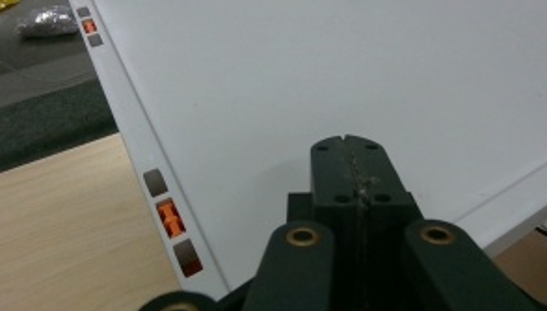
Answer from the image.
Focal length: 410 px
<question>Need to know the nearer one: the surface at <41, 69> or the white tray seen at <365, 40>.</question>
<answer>white tray seen at <365, 40></answer>
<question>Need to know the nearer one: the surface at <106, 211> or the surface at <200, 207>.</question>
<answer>surface at <200, 207></answer>
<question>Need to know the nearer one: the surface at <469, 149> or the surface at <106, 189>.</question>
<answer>surface at <469, 149></answer>
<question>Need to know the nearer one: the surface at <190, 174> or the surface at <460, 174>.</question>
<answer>surface at <460, 174></answer>
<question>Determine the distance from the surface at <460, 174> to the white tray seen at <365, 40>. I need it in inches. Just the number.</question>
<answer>3.3</answer>
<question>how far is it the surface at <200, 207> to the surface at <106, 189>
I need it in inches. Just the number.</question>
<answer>9.9</answer>
